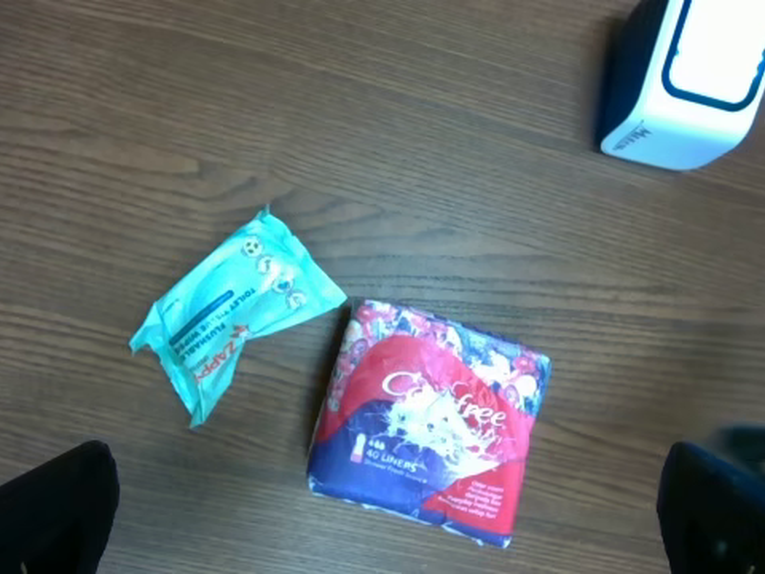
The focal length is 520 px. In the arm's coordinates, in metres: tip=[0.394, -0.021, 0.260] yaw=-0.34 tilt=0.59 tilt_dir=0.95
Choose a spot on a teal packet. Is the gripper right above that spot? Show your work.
Teal packet: at (257, 287)
Going straight down, the gripper lands at: (304, 375)
Gap right in the picture ≈ -0.033 m
Gap up in the picture ≈ 0.057 m
Picture right, in the arm's axes = (cos(yaw), sin(yaw)) = (cos(-0.34), sin(-0.34)) = (0.943, -0.333)
Picture up, in the arm's axes = (-sin(yaw), cos(yaw)) = (0.333, 0.943)
Move = gap right × picture right + gap up × picture up = -0.033 × (0.943, -0.333) + 0.057 × (0.333, 0.943) = (-0.012, 0.065) m
Target = tip + move = (0.394, -0.021) + (-0.012, 0.065) = (0.382, 0.044) m
Length of the move = √((-0.012)² + 0.065²) = 0.066 m
Lined up (within 0.02 m)? 0.066 ≥ 0.02, so no
